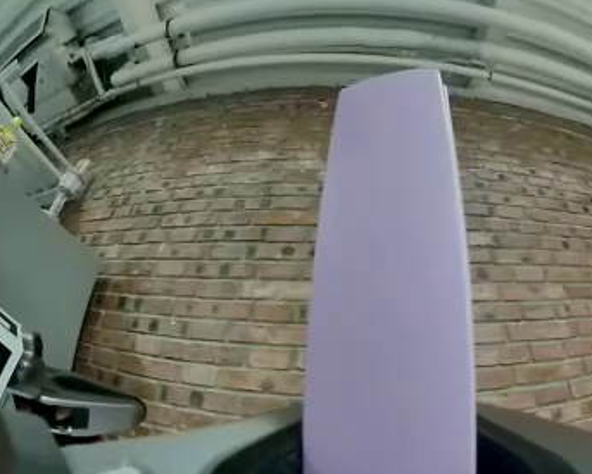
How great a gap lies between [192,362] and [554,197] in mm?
1340

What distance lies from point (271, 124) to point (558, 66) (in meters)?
1.425

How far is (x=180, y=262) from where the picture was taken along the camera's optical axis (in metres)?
0.852

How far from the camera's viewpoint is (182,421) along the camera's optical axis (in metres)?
0.590

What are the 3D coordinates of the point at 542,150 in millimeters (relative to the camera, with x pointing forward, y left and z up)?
(813, -1064, 450)

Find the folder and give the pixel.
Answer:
(387, 331)

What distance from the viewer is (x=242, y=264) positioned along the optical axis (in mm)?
791

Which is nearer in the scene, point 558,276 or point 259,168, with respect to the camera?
point 558,276

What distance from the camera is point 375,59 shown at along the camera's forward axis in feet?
3.555

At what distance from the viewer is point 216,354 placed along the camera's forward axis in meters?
0.663

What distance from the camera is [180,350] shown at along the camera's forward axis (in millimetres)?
693

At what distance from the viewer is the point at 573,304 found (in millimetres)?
455

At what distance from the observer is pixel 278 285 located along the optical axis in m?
0.726

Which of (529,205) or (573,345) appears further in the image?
(529,205)

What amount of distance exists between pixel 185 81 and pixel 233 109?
724mm

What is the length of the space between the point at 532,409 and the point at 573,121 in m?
1.668

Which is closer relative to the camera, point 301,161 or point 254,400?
point 254,400

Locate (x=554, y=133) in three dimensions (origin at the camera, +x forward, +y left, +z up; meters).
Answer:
(0.871, -1.255, 0.609)
